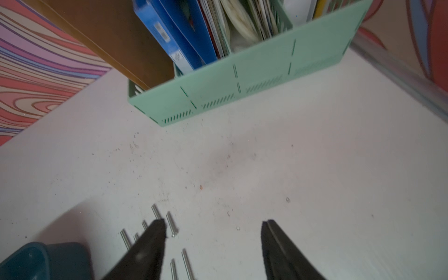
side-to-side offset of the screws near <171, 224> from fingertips 2.9 inches to the left.
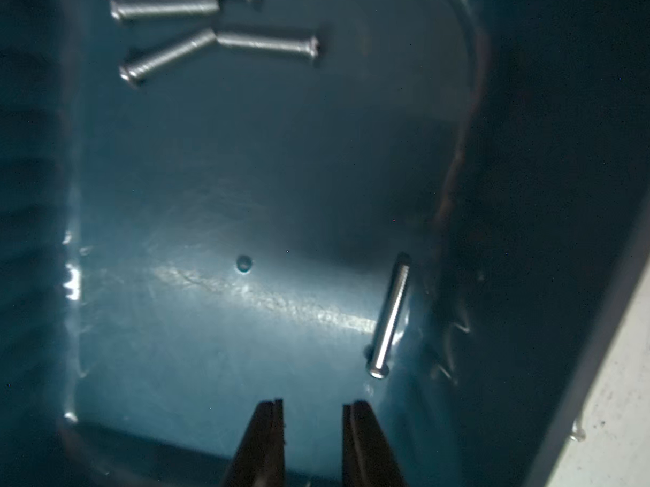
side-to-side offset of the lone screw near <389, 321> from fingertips 1.0 inches to the right.
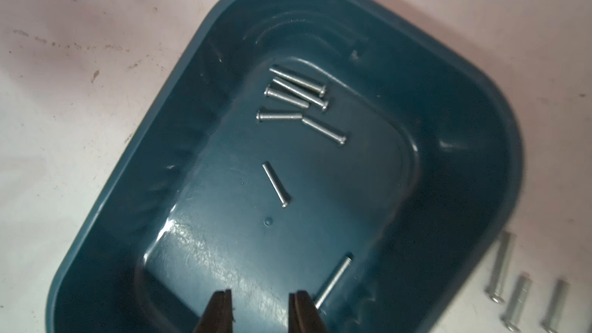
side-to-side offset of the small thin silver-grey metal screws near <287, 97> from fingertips 0.4 inches to the right.
